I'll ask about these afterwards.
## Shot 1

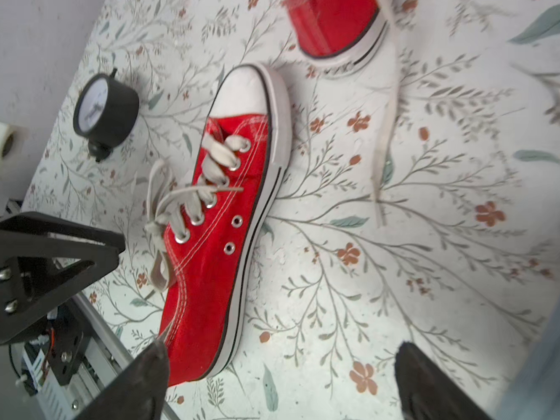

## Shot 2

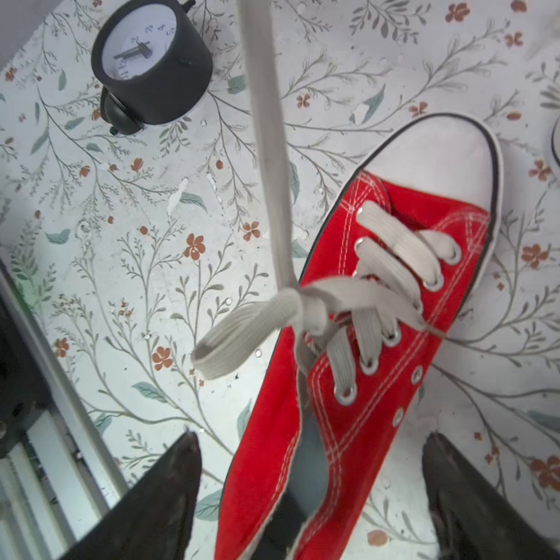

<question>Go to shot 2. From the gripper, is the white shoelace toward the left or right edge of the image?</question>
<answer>Right.</answer>
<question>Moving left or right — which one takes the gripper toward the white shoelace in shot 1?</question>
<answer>Left.</answer>
